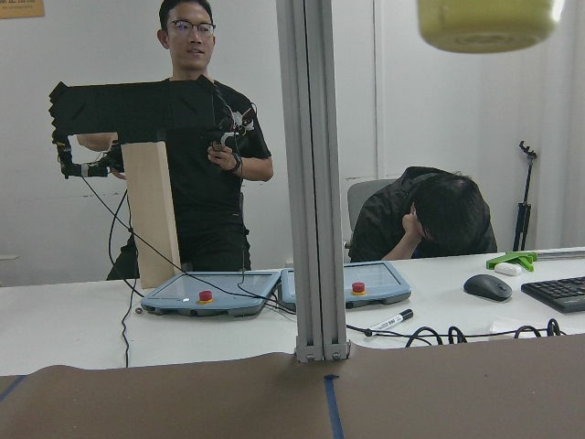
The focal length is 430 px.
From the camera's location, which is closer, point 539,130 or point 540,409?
point 540,409

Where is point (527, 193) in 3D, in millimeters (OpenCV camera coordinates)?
(1367, -167, 2471)

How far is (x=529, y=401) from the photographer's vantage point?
0.45 meters

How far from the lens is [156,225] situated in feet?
3.74

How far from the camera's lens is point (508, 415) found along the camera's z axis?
43.0cm

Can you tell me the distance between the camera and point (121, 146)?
114.7cm

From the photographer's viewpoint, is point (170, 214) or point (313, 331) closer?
point (313, 331)

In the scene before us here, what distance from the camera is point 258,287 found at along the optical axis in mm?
1036

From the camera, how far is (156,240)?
1148 mm

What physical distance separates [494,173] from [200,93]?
6.493 ft

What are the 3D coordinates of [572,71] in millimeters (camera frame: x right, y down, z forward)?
(1361, -731, 2057)

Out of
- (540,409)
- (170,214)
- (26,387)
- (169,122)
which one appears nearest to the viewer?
(540,409)

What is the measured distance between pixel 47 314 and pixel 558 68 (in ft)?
7.76

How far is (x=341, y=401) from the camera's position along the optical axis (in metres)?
0.47

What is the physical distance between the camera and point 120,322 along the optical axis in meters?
0.96

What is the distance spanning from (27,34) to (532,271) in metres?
2.48

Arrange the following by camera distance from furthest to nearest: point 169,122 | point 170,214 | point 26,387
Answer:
point 170,214 → point 169,122 → point 26,387

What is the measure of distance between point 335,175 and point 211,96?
2.250 feet

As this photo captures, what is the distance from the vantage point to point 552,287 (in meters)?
0.95

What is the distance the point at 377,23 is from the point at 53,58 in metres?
1.70

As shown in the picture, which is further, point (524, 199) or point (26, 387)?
point (524, 199)

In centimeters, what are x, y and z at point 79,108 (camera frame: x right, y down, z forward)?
(-53.3, -28.4, 106.2)

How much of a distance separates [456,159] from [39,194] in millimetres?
2323
